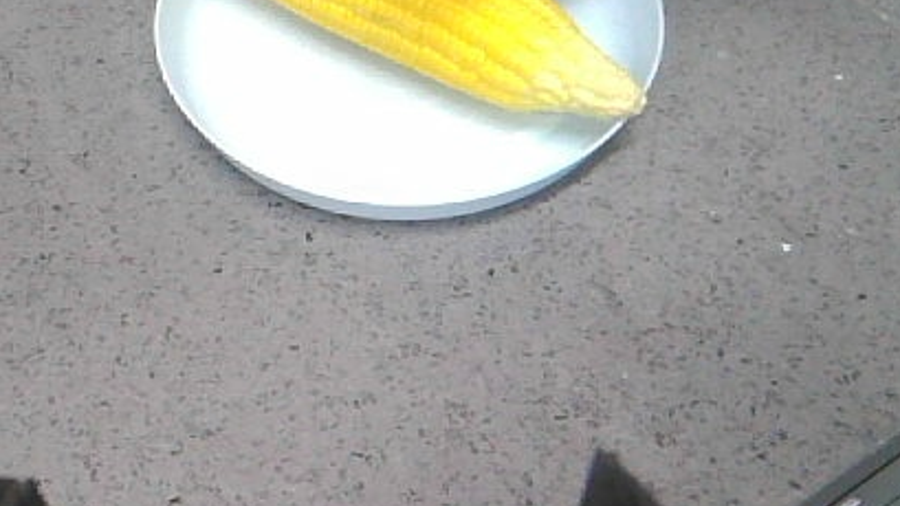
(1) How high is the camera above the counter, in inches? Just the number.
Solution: 11.4
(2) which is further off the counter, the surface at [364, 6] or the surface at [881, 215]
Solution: surface at [364, 6]
